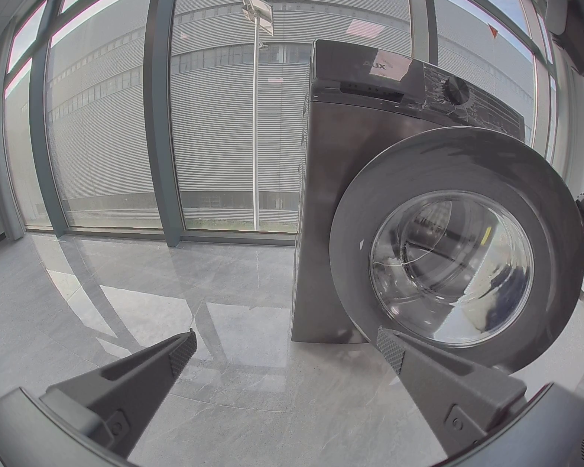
Which is nearest the camera out of pixel 214,191 and pixel 321,210? Return JSON.
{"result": "pixel 321,210"}
Estimate how far from the lens pixel 165,117 is. Answer in m. Return JSON.
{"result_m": 0.897}
Now find how far pixel 214,191 is from pixel 266,217. Answer in m. Return JSON.
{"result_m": 0.370}
What's the camera depth reading for pixel 209,143 in m? Return JSON.
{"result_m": 1.021}
Roughly how far is pixel 321,210 from pixel 117,290 in the actual scene in m? Return JSON.
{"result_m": 1.077}
What depth does the camera see pixel 269,117 at in m? Return JSON.
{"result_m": 0.965}
How far is pixel 266,217 from where the picture was taken in m? Return JSON.
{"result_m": 1.239}
